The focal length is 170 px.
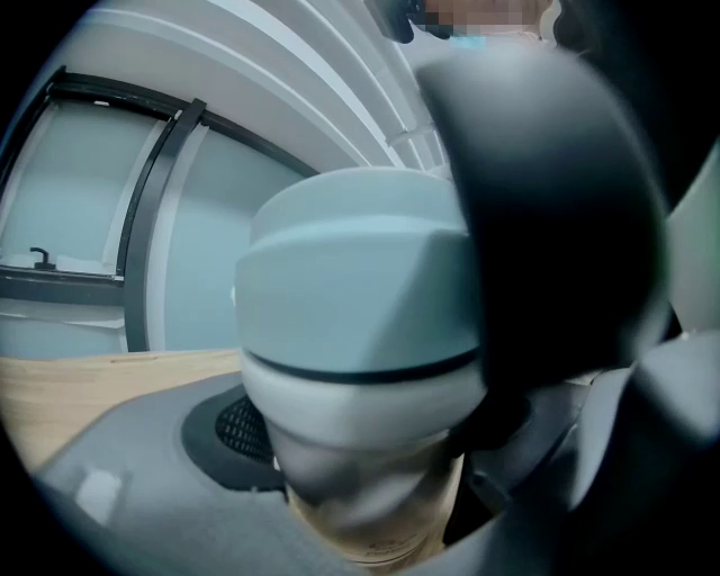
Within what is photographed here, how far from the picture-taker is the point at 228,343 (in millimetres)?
661

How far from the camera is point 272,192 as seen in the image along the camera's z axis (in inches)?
34.12

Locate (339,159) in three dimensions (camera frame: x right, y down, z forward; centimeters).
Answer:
(-16.3, -84.6, 96.4)

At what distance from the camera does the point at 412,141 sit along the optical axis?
1026 millimetres

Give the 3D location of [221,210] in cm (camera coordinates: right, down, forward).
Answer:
(-68.5, -36.5, 63.3)

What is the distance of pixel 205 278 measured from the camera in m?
0.59

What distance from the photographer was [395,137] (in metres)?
0.96

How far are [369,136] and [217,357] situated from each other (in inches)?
57.79

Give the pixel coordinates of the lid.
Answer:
(349, 303)

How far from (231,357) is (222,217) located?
69.0cm

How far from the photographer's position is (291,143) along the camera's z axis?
791 millimetres

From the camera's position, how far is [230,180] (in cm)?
64.9

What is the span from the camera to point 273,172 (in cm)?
86.0

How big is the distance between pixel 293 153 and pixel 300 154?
0.05 metres

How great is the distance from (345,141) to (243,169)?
2.175ft
